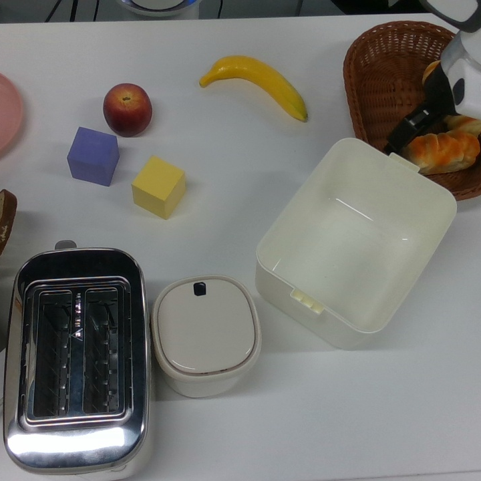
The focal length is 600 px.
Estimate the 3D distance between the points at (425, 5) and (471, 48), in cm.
7.8
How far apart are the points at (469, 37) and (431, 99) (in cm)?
10.8
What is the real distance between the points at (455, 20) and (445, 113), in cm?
15.1
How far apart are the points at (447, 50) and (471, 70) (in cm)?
5.3
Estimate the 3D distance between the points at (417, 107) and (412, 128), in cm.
5.2
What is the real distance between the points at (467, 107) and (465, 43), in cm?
7.9
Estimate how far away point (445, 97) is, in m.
0.806
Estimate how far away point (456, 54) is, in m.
0.757
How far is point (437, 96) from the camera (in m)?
0.814
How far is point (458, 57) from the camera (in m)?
0.755
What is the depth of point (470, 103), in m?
0.739
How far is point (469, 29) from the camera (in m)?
0.714
